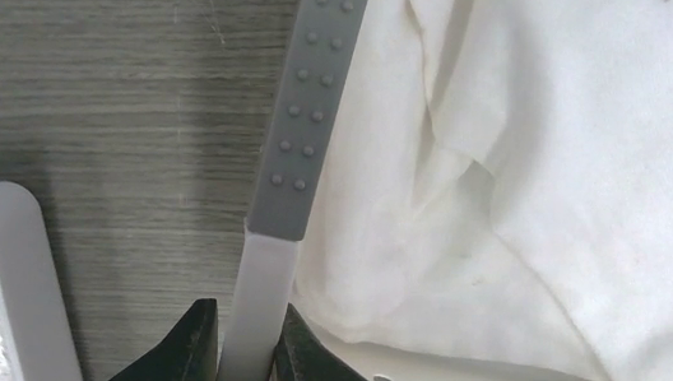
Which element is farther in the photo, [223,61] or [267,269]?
[223,61]

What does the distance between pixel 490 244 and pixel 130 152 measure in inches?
5.06

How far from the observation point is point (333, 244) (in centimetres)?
19.0

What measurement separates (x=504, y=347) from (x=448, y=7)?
0.391 feet

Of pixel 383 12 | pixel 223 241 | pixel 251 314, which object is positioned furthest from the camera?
pixel 223 241

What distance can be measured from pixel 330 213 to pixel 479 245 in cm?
5.3

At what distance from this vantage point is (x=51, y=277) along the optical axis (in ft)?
0.609

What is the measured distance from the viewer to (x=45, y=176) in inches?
7.31

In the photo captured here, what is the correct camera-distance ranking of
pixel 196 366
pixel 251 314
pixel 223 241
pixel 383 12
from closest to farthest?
pixel 196 366, pixel 251 314, pixel 383 12, pixel 223 241

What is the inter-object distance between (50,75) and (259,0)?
7.5cm

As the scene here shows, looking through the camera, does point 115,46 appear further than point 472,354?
No

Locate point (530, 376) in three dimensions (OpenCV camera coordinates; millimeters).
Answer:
(71, 69, 210)

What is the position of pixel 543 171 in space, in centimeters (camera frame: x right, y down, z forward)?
(6.5, -0.6, 19.0)

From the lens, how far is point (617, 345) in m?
0.206

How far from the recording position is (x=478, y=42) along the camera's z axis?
0.598ft

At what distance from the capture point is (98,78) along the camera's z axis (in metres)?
0.181

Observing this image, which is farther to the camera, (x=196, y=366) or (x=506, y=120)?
(x=506, y=120)

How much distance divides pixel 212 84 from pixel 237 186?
0.119ft

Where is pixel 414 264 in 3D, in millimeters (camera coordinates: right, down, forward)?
(26, 26, 197)

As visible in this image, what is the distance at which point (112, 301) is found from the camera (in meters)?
0.199

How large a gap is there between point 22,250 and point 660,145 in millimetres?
208

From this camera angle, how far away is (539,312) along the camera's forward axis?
0.204 m

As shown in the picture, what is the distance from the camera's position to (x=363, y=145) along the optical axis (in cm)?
18.4
